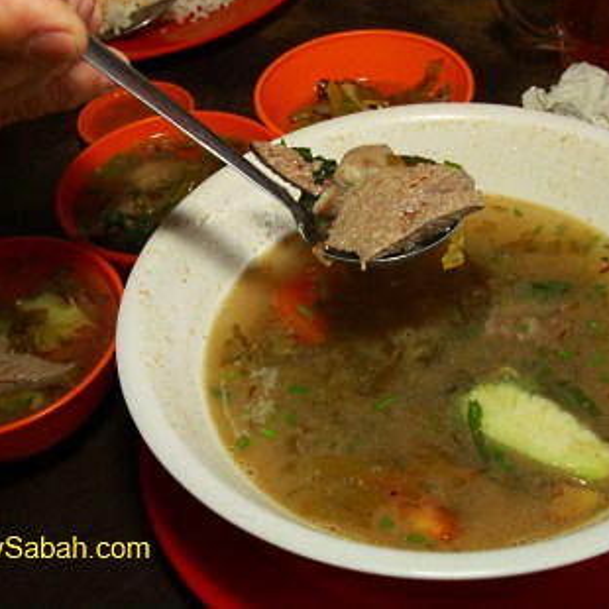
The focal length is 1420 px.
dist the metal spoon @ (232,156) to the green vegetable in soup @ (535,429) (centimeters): 14.7
